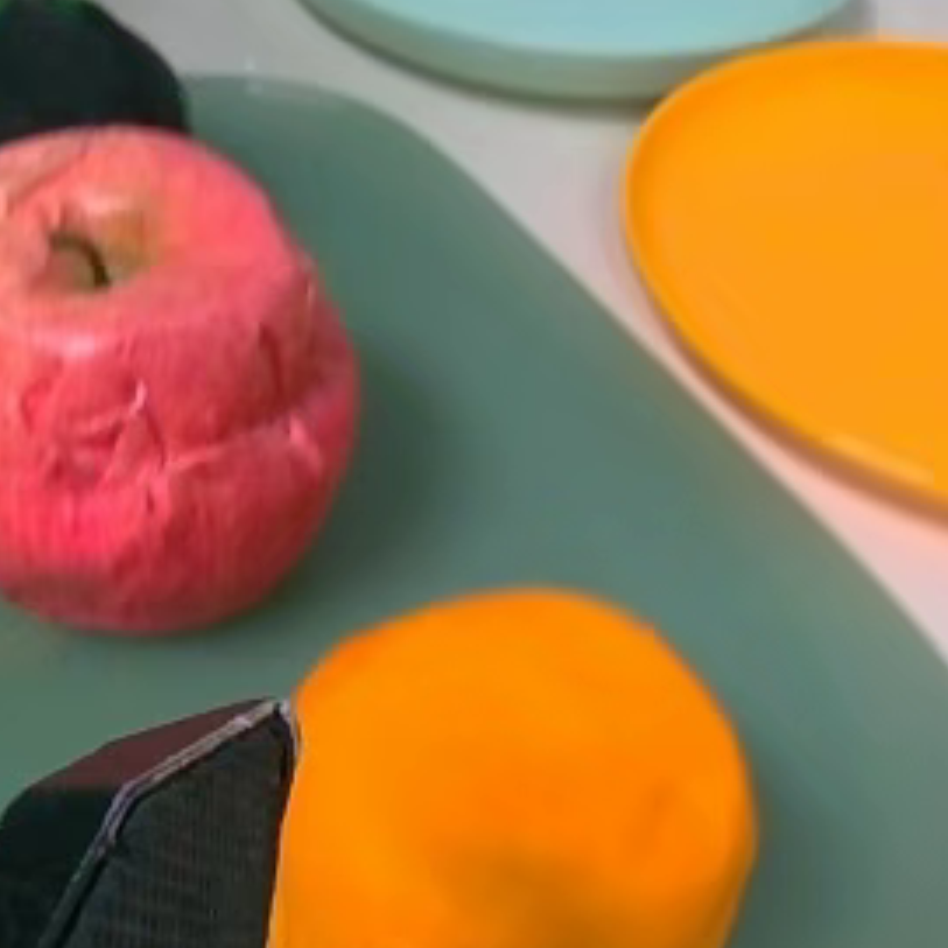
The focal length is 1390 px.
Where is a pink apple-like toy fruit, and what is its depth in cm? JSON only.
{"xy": [106, 358], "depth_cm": 20.2}
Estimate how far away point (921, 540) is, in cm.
30.1
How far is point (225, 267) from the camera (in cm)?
21.7
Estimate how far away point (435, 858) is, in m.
0.170
